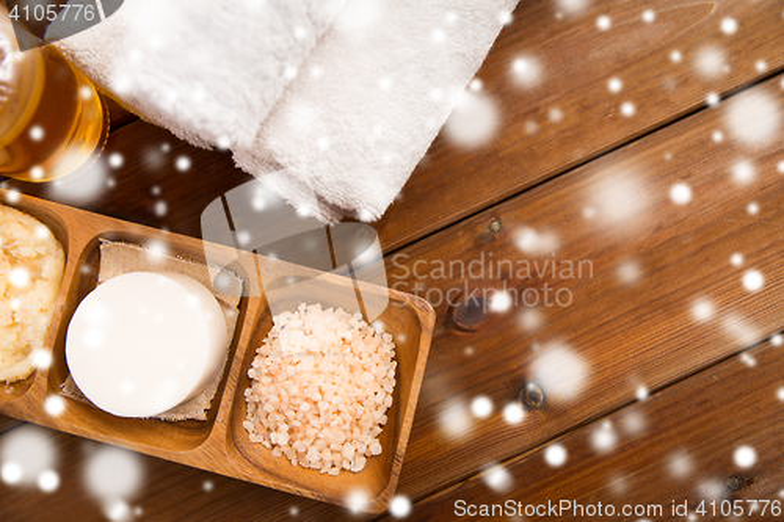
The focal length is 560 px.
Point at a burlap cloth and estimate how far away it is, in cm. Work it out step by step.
Pixel: (185, 267)
Endpoints: (148, 248), (201, 419)
Size in pixels = sqrt((201 - 148)**2 + (419 - 248)**2) = 179 px
True size ~ 8.3 cm
Depth = focal length * true size / size in pixels = 560 * 8.3 / 179 = 26.0 cm
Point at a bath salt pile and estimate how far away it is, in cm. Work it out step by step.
Pixel: (320, 389)
Endpoints: (312, 467), (331, 309)
Size in pixels = sqrt((331 - 312)**2 + (467 - 309)**2) = 159 px
True size ~ 7.5 cm
Depth = focal length * true size / size in pixels = 560 * 7.5 / 159 = 26.4 cm
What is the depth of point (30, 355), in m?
0.253
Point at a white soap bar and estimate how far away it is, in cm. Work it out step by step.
Pixel: (146, 342)
Endpoints: (69, 369), (221, 315)
Size in pixels = sqrt((221 - 69)**2 + (369 - 315)**2) = 161 px
True size ~ 6.8 cm
Depth = focal length * true size / size in pixels = 560 * 6.8 / 161 = 23.7 cm
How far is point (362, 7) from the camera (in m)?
0.214
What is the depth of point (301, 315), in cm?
26.9
